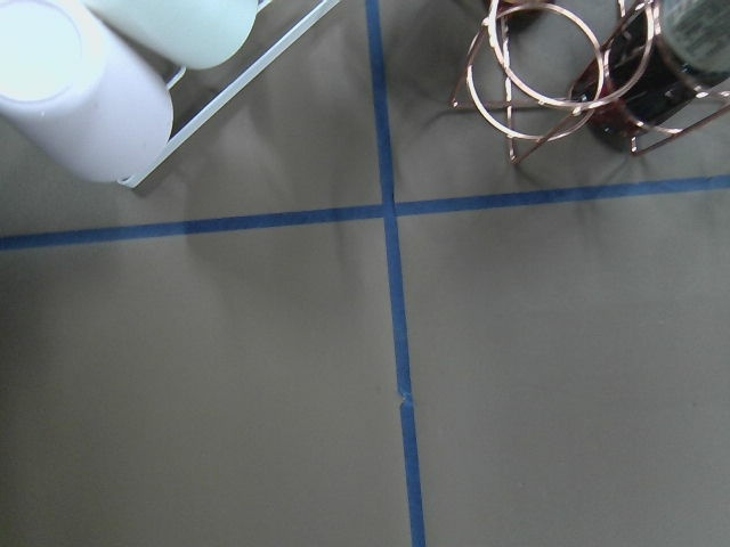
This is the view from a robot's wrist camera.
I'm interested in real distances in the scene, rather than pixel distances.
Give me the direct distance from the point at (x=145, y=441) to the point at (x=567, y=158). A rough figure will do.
Around 36 cm
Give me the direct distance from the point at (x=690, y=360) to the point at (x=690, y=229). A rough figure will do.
Around 9 cm
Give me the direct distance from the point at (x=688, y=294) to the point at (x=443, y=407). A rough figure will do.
Around 20 cm
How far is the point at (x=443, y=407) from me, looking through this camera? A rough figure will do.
Around 38 cm
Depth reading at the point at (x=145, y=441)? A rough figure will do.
Around 37 cm
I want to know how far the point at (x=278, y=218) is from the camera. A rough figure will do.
Around 38 cm
